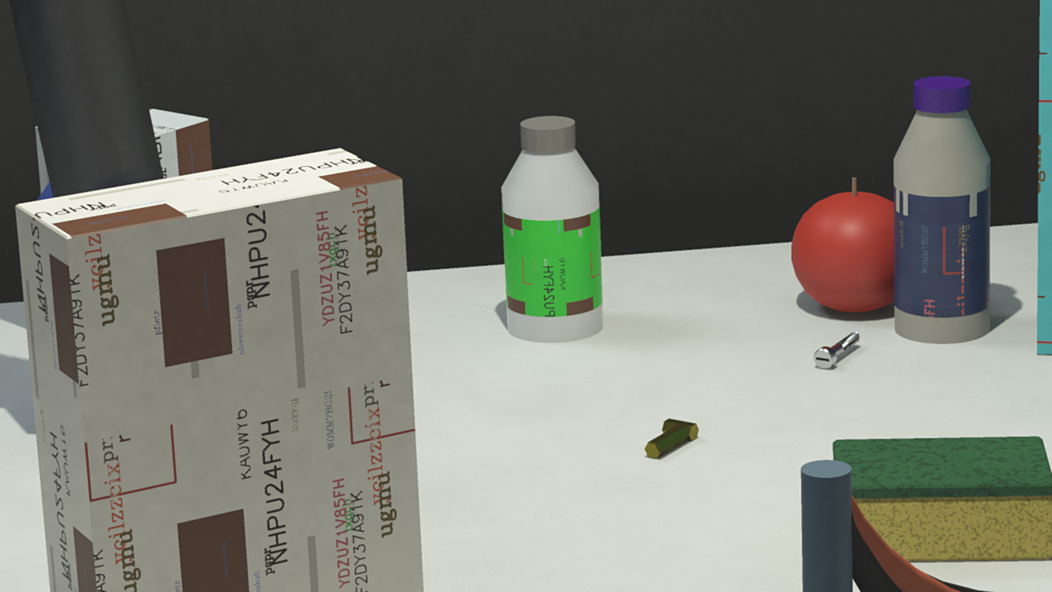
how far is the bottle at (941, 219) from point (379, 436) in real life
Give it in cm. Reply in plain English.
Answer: From point (379, 436) to the bottle at (941, 219) it is 46 centimetres.
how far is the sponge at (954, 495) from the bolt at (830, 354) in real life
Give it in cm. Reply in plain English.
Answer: From the bolt at (830, 354) to the sponge at (954, 495) it is 27 centimetres.
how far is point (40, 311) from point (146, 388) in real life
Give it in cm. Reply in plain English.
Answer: From point (146, 388) to point (40, 311) it is 6 centimetres.
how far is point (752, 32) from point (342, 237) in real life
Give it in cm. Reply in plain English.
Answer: From point (342, 237) to point (752, 32) it is 72 centimetres.
